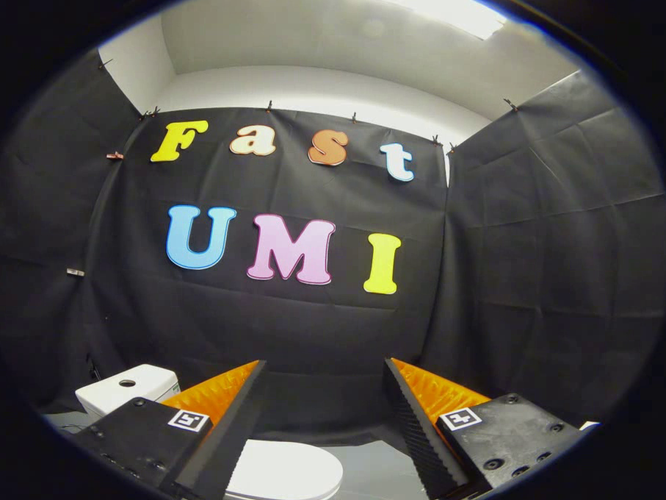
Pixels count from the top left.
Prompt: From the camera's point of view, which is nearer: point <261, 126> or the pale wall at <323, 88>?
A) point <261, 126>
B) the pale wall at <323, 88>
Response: A)

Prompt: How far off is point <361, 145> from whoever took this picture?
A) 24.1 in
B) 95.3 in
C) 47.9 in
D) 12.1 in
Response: C)

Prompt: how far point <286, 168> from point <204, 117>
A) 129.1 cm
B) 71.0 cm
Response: B)

